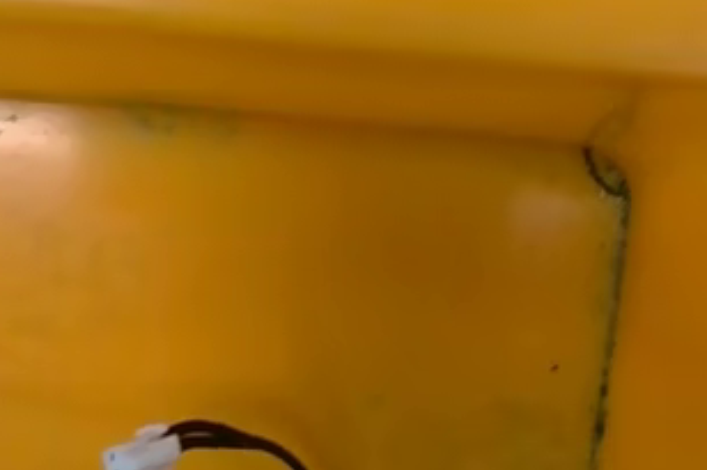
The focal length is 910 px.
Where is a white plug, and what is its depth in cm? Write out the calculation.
Pixel: (152, 452)
Endpoints: (104, 464), (180, 445)
Size in pixels = sqrt((180 - 104)^2 + (464 - 445)^2) = 78 px
True size: about 1.3 cm
Depth = focal length * true size / size in pixels = 910 * 1.3 / 78 = 15.2 cm
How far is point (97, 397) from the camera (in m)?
0.15
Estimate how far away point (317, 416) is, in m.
0.15
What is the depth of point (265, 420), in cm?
14.8
